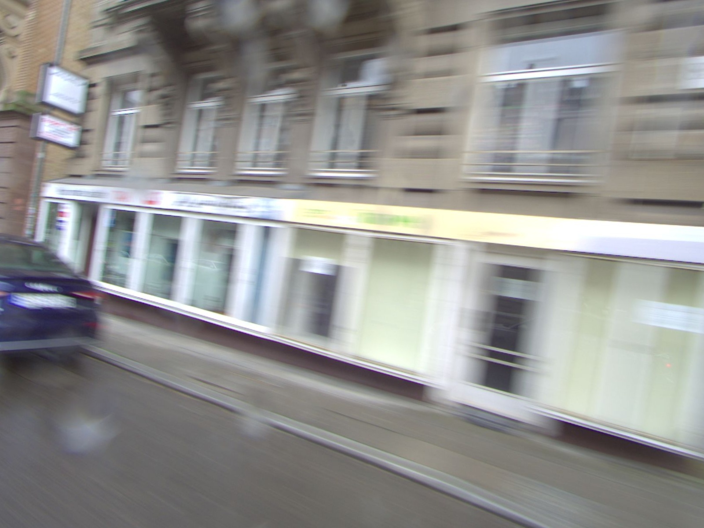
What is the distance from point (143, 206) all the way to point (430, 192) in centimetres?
536

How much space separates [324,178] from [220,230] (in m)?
2.17

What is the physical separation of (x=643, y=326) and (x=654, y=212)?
3.90 ft

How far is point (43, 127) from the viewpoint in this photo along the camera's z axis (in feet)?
30.3

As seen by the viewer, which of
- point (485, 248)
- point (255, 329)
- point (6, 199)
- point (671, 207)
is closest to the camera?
point (671, 207)

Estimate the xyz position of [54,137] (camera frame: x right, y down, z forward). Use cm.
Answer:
(-648, -264, 944)

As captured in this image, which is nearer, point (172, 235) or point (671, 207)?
point (671, 207)

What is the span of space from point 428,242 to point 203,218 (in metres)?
3.95

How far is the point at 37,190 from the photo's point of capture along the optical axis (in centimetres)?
1213

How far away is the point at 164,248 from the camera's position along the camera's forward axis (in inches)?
322

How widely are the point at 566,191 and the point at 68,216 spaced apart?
959cm

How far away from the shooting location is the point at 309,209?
237 inches

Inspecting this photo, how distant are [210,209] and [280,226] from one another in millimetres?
1445

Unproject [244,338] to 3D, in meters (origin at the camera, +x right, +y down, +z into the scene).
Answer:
(-1.68, 1.12, 6.74)

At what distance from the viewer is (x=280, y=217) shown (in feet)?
20.5

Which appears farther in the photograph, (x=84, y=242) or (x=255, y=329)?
(x=84, y=242)

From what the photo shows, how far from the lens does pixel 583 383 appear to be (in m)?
4.52

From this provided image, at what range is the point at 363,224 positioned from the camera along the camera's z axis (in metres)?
5.54

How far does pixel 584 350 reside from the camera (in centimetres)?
453

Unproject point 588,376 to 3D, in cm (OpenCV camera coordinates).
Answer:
(246, 113, 451)

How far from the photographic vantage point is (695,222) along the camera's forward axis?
4.22 meters

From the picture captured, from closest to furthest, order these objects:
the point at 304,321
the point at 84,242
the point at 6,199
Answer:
1. the point at 304,321
2. the point at 84,242
3. the point at 6,199

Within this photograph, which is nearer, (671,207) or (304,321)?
(671,207)
